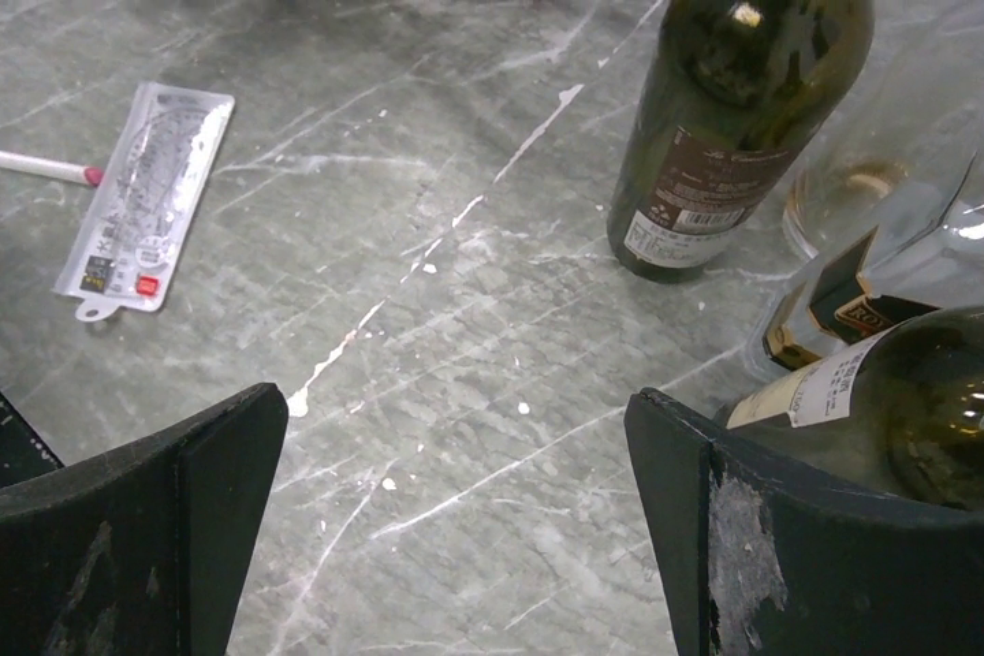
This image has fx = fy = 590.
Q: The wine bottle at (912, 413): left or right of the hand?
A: Right.
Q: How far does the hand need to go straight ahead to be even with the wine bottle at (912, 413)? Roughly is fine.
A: 10 mm.
